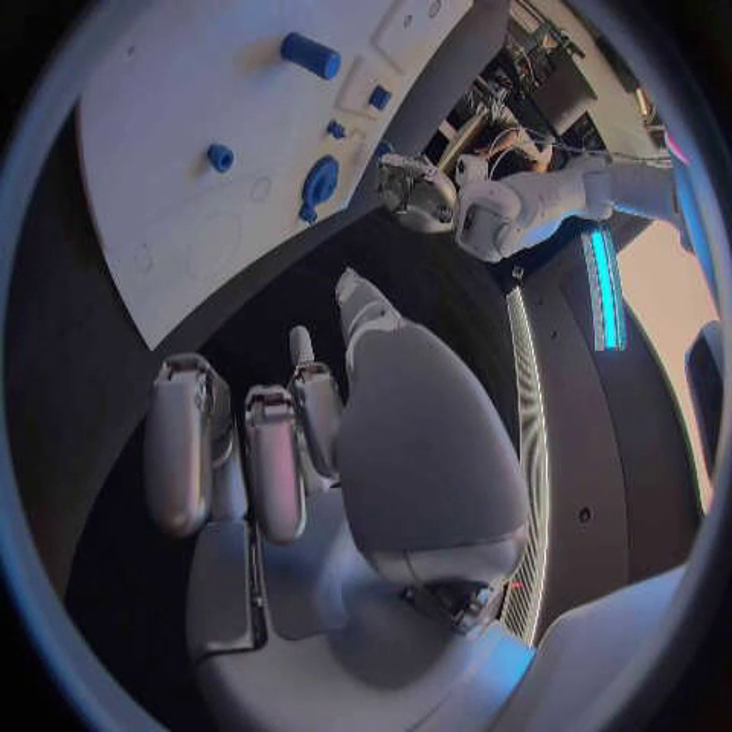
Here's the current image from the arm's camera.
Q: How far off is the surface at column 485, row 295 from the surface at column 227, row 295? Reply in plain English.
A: Going straight from the surface at column 227, row 295 to the surface at column 485, row 295 covers 224.5 cm.
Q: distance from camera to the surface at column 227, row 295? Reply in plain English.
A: In camera coordinates, the surface at column 227, row 295 has a depth of 23.7 cm.
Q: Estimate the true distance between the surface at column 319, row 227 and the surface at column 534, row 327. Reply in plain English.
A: The segment joining the surface at column 319, row 227 and the surface at column 534, row 327 has a length of 227.5 cm.
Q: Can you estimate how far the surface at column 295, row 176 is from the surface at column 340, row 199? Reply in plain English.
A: The distance of the surface at column 340, row 199 from the surface at column 295, row 176 is about 16.8 cm.
